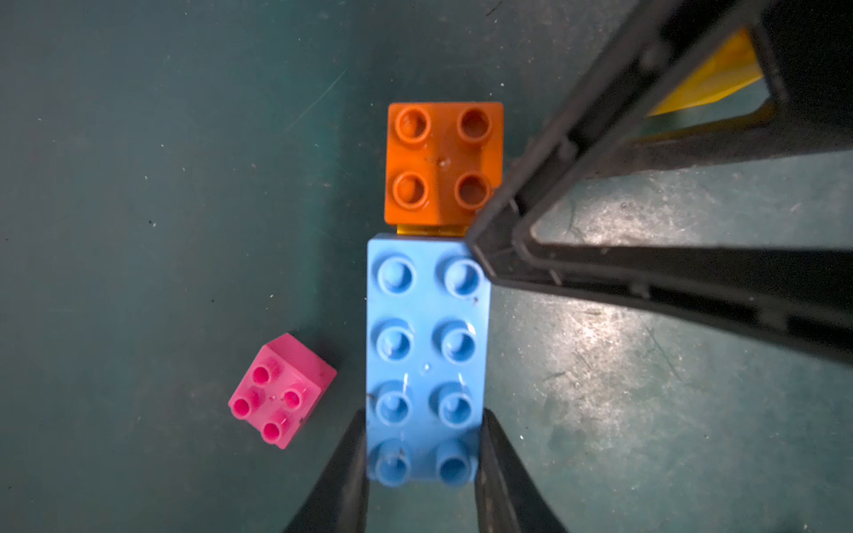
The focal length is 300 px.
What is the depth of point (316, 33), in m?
0.135
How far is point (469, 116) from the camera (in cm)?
8.5
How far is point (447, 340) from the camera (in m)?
0.081
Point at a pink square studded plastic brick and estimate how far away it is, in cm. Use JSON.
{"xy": [285, 382], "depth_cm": 12.6}
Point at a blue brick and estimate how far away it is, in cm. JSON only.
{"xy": [428, 284], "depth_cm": 8.0}
